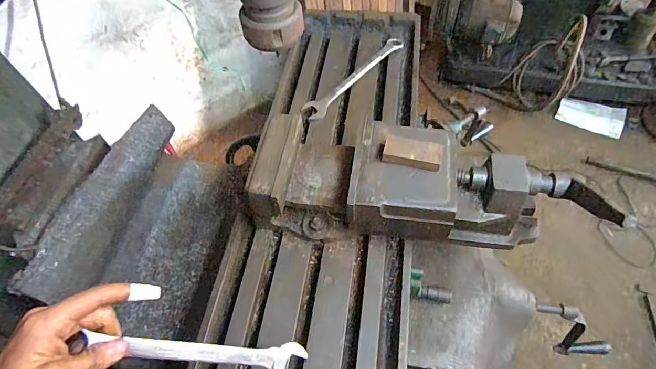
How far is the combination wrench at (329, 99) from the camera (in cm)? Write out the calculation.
Edges: (303, 119), (403, 42)
Physical span parallel to the image plane ≈ 23.9 cm
Apparent span = √((403 - 303)² + (119 - 42)²) = 126 px
Focal length ≈ 410 px
Depth = focal length × physical span / apparent span = 410 × 23.9 / 126 = 77.8 cm
